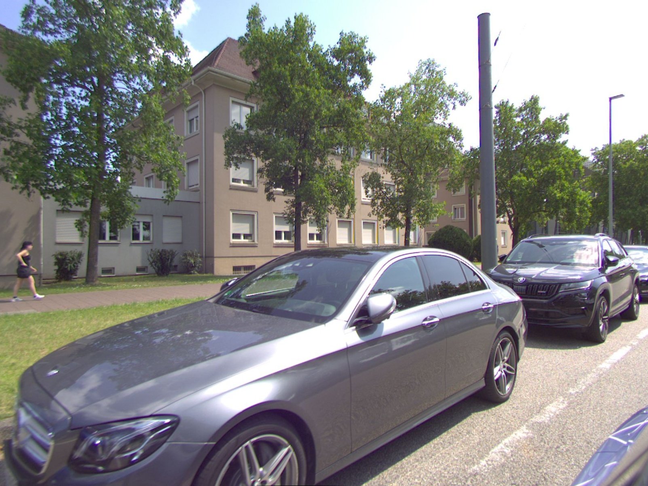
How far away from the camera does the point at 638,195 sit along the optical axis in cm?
6203

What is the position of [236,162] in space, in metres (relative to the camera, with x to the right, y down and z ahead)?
(-4.98, -4.40, 22.40)

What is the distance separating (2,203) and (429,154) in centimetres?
2495

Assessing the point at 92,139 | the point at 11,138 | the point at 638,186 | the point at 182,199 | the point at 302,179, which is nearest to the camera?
the point at 92,139

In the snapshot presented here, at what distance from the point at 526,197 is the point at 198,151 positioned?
29637 mm

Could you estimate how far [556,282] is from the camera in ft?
23.9

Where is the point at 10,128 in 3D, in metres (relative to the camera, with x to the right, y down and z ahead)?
(-13.10, -4.59, 15.96)

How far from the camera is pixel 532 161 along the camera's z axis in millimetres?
39887

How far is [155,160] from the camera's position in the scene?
1422 centimetres

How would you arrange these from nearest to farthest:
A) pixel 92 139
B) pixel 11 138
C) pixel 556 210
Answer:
pixel 92 139 < pixel 11 138 < pixel 556 210

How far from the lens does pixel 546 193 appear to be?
3912 centimetres

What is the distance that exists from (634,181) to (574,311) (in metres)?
78.8

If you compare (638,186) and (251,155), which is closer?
(251,155)

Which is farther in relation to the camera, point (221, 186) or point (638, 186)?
point (638, 186)

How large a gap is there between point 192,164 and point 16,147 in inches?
534

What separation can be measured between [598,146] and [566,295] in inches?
2893

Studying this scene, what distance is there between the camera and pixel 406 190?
28192 mm

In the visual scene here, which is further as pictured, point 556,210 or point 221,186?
point 556,210

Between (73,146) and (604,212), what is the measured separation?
244 ft

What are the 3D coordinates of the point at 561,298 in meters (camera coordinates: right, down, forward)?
(3.51, 0.79, 6.22)

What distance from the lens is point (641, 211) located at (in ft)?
196

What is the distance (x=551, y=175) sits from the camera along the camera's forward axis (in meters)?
38.0

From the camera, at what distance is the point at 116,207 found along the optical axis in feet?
52.2
